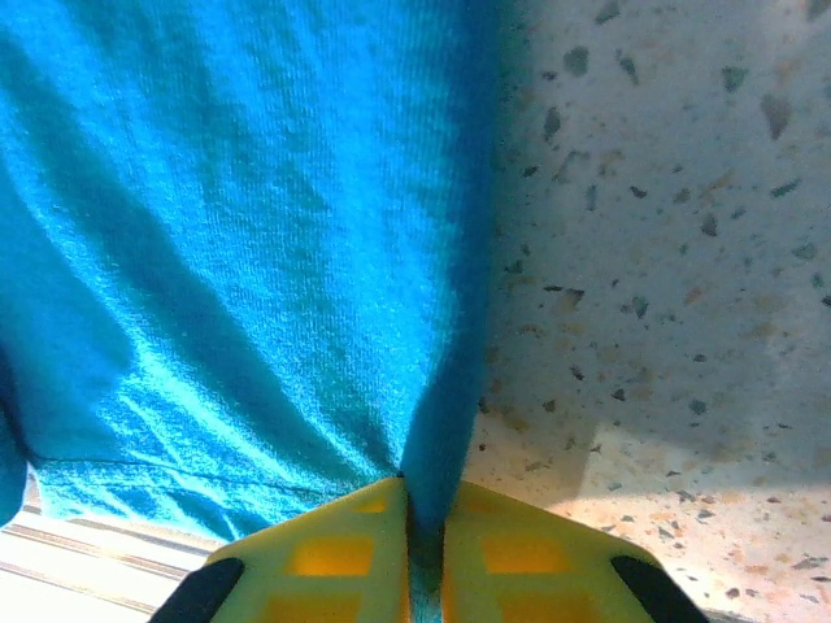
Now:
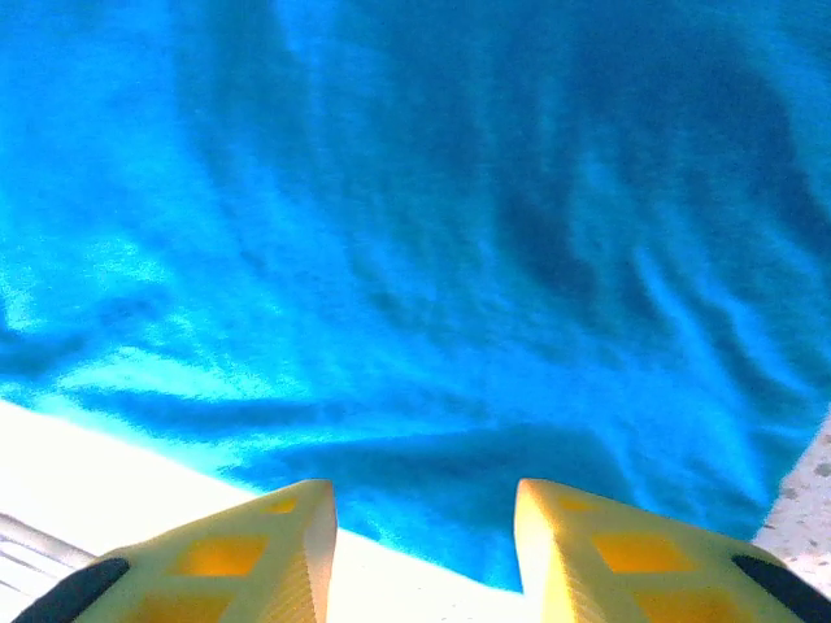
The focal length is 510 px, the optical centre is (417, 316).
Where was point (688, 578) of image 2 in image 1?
on the gripper
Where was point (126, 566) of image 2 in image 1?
on the gripper
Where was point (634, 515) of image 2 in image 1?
on the gripper
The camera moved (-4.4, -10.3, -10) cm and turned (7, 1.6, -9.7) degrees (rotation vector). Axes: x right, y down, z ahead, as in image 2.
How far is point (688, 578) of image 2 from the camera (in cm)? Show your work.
Match in image 1: it moves with the camera, so can't triangulate
Depth: about 5.9 cm
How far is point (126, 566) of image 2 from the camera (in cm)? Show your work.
Match in image 1: it moves with the camera, so can't triangulate
Depth: about 6.2 cm
